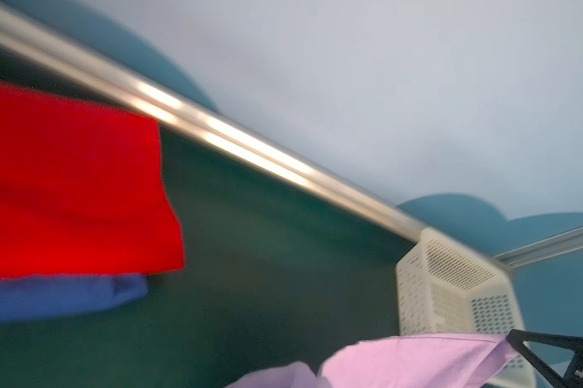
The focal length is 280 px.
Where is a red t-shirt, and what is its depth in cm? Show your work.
Location: (31, 180)
Opposite edges: (42, 92), (42, 275)
Size in the image = 275 - 92 = 183 px
True size ≈ 17.3 cm
Depth = focal length · true size / size in the image = 280 · 17.3 / 183 = 26.5 cm
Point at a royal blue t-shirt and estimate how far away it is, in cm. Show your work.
Location: (22, 298)
Opposite edges: (21, 278), (25, 320)
Size in the image = √((25 - 21)² + (320 - 278)²) = 42 px
True size ≈ 3.6 cm
Depth = focal length · true size / size in the image = 280 · 3.6 / 42 = 24.0 cm
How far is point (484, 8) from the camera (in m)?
0.301
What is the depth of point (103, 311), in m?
0.325
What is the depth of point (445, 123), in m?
0.429
